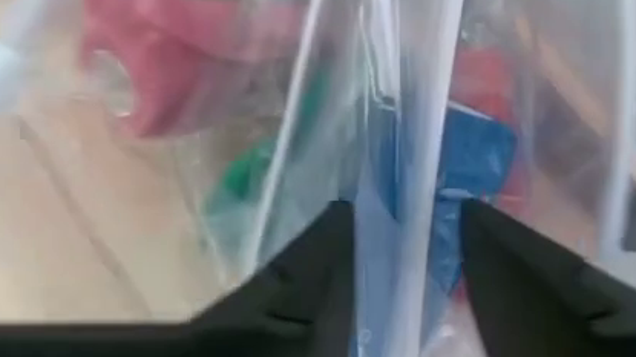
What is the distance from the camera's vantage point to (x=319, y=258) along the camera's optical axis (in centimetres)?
7.7

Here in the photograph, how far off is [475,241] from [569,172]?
16.4 cm

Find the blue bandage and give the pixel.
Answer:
[478, 161]

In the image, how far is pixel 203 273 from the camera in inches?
9.48

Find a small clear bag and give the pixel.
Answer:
(409, 100)

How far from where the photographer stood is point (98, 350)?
3.6 cm

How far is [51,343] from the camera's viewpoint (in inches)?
1.45

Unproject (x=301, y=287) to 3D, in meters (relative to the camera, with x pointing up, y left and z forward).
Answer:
(-0.014, 0.002, 0.068)

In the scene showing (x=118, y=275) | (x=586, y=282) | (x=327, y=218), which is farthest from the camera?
(x=118, y=275)

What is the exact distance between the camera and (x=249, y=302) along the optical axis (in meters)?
0.07

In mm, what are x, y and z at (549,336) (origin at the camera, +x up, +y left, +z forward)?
(-21, -31, 66)

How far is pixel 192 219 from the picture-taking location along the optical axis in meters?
0.24

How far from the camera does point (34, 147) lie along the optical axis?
10.01 inches

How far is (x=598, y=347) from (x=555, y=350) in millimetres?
11

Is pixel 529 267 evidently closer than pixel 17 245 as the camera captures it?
Yes

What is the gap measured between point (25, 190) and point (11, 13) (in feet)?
0.31

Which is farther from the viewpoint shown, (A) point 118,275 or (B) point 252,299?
(A) point 118,275

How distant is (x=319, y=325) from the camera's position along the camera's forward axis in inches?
2.55

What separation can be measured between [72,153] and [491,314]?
0.23m
